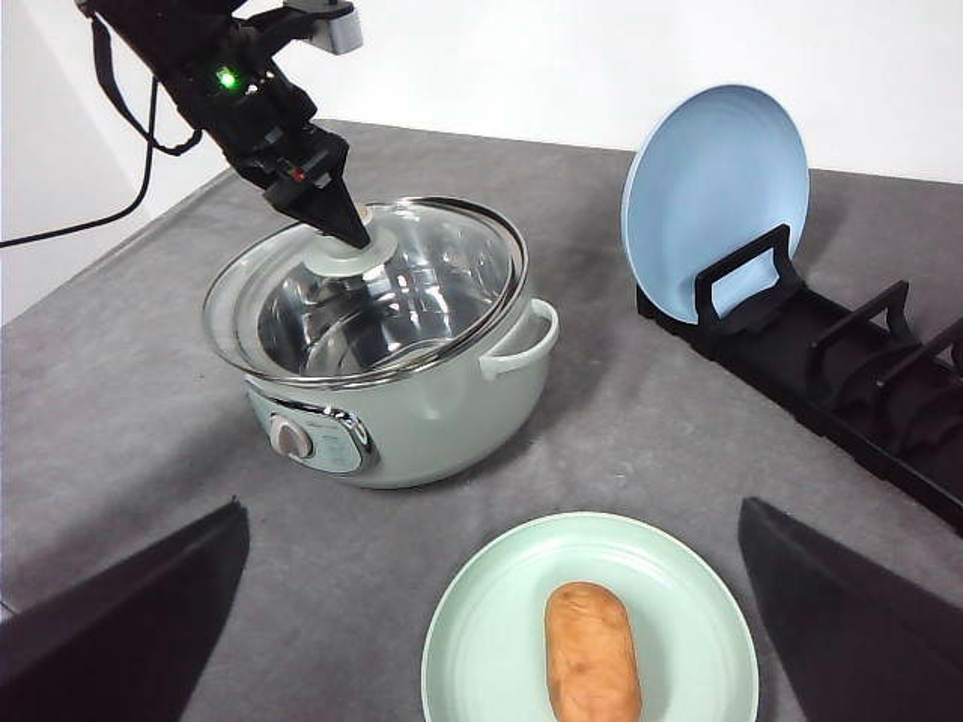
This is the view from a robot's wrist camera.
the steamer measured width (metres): 0.232
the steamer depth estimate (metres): 0.473
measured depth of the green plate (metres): 0.452
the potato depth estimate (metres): 0.393
